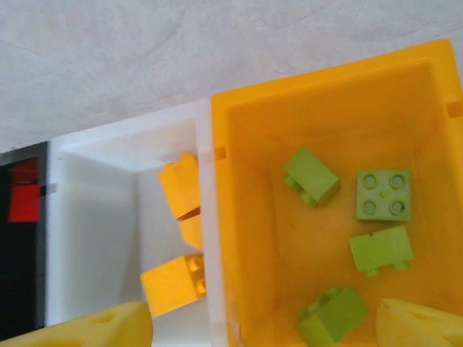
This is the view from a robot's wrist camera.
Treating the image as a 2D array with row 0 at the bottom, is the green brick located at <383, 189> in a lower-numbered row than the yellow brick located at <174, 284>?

No

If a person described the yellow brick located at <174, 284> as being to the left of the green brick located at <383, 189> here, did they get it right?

Yes

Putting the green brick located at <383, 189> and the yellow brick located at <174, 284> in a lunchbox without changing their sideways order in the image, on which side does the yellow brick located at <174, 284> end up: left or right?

Left

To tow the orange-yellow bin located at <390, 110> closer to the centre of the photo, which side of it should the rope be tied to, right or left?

Left

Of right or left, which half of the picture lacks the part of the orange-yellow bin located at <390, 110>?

Left

